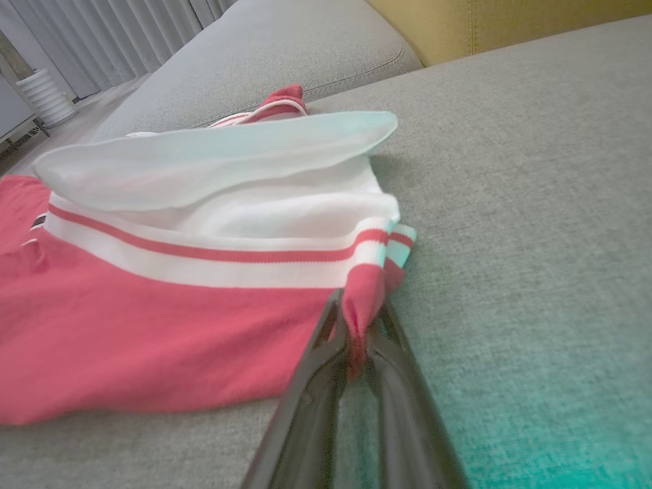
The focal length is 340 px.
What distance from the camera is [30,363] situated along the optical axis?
0.360 ft

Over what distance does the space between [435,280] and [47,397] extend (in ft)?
0.395

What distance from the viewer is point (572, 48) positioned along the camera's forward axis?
212 millimetres

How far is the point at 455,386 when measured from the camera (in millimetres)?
79

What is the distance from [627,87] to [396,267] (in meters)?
0.157

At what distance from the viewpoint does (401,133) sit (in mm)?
176

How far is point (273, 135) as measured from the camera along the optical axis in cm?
14.4

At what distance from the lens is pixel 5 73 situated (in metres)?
2.517

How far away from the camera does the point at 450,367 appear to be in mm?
82

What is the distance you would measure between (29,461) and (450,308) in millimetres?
138

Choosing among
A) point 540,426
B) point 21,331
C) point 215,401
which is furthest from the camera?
point 21,331

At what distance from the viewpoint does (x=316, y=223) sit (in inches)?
4.40

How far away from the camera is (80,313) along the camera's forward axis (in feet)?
0.392

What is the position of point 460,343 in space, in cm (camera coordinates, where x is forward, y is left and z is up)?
(8.6, -3.6, -2.7)

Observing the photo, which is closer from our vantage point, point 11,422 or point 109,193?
point 11,422

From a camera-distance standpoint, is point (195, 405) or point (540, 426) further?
point (195, 405)

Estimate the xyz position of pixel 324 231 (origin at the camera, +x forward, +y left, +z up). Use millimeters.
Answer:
(111, 0, 4)

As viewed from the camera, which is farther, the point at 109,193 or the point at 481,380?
the point at 109,193

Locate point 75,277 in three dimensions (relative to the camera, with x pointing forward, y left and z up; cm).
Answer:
(13.1, 9.4, -1.3)

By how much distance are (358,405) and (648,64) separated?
228 mm

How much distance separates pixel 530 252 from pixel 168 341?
11.4cm

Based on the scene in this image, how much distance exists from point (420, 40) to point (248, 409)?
1.839ft

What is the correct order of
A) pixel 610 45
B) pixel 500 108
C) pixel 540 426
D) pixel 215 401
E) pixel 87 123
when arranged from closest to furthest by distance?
pixel 540 426
pixel 215 401
pixel 500 108
pixel 610 45
pixel 87 123
